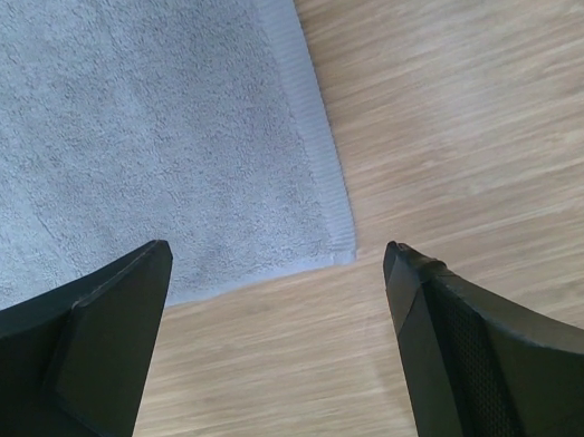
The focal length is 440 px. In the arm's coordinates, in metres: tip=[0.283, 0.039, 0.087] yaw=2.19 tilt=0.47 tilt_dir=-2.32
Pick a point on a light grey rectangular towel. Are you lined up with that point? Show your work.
Light grey rectangular towel: at (121, 91)
Spot straight below the gripper: (293, 174)
Error right in the image ≈ -0.082 m
Error up in the image ≈ 0.040 m
Image right, in the arm's axes = (cos(yaw), sin(yaw)) = (cos(2.19), sin(2.19)) = (-0.580, 0.814)
Image up, in the arm's axes = (-sin(yaw), cos(yaw)) = (-0.814, -0.580)
Move = error right · image right + error up · image up = -0.082 · (-0.580, 0.814) + 0.040 · (-0.814, -0.580) = (0.015, -0.090) m
Target = tip + move = (0.283, 0.039) + (0.015, -0.090) = (0.298, -0.051) m
Distance to move = √(0.015² + (-0.090)²) = 0.091 m
Lined up (within 0.02 m)? 0.091 ≥ 0.02, so no
